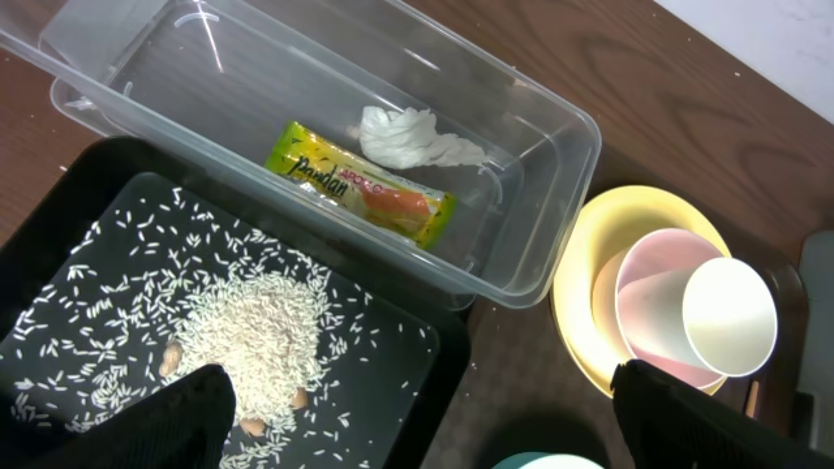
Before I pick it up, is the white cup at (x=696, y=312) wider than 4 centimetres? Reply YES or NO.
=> YES.
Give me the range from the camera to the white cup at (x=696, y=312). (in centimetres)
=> 27.4 centimetres.
